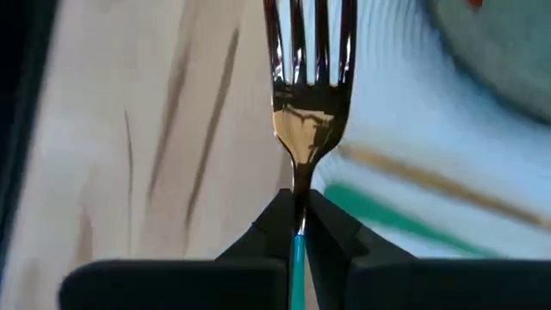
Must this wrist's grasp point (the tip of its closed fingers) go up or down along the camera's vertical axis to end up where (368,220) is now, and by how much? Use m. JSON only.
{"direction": "down", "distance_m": 0.021}

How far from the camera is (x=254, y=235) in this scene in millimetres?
67

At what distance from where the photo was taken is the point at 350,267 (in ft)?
0.19

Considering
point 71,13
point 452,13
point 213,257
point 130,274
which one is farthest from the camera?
point 71,13

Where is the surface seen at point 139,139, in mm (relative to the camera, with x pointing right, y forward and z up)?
(-95, 198, 11)

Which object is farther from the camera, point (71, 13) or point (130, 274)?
point (71, 13)

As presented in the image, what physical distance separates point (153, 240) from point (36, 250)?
9.5 centimetres

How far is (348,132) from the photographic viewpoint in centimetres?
17.6

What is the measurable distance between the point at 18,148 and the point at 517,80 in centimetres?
33.0

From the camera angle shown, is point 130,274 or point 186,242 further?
point 186,242

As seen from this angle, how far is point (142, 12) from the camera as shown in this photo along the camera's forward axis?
20.1 cm

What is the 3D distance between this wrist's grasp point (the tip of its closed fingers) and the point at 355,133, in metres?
0.08

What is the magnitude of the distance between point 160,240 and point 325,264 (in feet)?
0.51

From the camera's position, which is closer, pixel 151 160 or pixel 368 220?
pixel 368 220

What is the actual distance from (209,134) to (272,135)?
43 millimetres

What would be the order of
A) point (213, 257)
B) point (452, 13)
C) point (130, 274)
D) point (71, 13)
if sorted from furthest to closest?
point (71, 13)
point (213, 257)
point (452, 13)
point (130, 274)

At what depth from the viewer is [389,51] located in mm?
173

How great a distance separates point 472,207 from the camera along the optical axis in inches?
6.45

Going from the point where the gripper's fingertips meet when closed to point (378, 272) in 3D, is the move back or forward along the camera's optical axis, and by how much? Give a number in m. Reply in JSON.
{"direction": "back", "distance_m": 0.063}

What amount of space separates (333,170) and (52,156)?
20.6 centimetres

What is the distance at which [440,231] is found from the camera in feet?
0.54

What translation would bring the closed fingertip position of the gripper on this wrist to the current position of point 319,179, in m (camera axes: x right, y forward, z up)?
(0.019, 0.068, 0.003)

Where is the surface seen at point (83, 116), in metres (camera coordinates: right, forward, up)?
(-0.140, 0.205, 0.028)

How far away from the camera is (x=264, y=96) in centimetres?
18.6

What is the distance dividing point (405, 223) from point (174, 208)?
0.15 metres

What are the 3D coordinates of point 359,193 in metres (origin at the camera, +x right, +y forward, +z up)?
(0.053, 0.173, -0.024)

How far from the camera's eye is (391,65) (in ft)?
0.57
